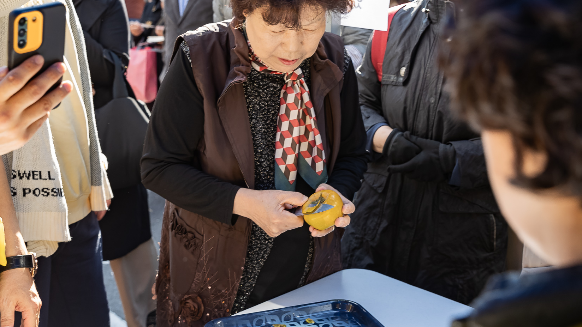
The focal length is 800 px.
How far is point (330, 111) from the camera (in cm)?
194.1
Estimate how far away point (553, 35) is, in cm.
82.6
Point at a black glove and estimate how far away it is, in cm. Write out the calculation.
Position in the image: (421, 161)
Edge pixels: (401, 138), (441, 180)
Span in the image = √((441 - 401)² + (180 - 138)²) = 58 px
True span ≈ 14.9 cm
Depth = focal length · true span / span in the image = 800 · 14.9 / 58 = 205.5 cm
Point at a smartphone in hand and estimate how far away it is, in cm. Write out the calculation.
Position in the image: (37, 35)
Edge pixels: (11, 70), (52, 2)
Span in the image = √((52 - 11)² + (70 - 2)²) = 79 px
True span ≈ 11.6 cm
Depth = focal length · true span / span in the image = 800 · 11.6 / 79 = 117.5 cm
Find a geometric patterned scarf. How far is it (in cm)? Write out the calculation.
Position in the image: (296, 132)
Edge pixels: (247, 38), (314, 188)
Span in the image = √((314 - 247)² + (188 - 38)²) = 164 px
True span ≈ 38.6 cm
Depth = focal length · true span / span in the image = 800 · 38.6 / 164 = 188.3 cm
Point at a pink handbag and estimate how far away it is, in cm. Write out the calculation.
Position in the image: (142, 72)
Edge pixels: (141, 44), (145, 102)
Span in the image = √((145 - 141)² + (102 - 44)²) = 58 px
True span ≈ 27.3 cm
Depth = focal length · true span / span in the image = 800 · 27.3 / 58 = 376.6 cm
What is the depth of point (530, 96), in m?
0.844
